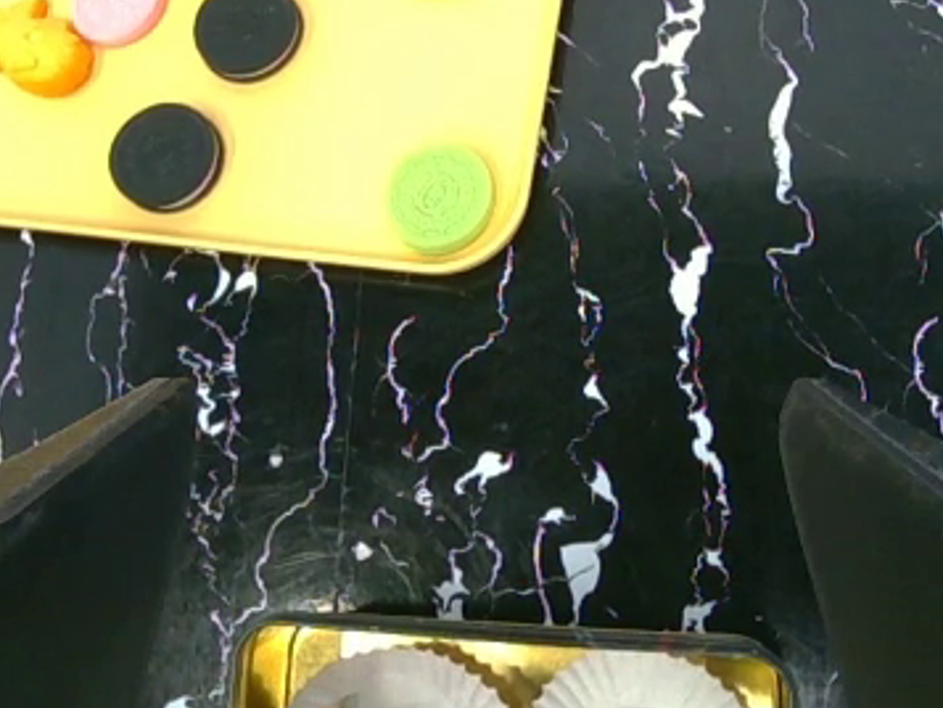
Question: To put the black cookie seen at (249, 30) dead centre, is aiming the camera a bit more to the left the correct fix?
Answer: Yes.

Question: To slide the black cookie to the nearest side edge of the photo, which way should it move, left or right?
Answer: Left.

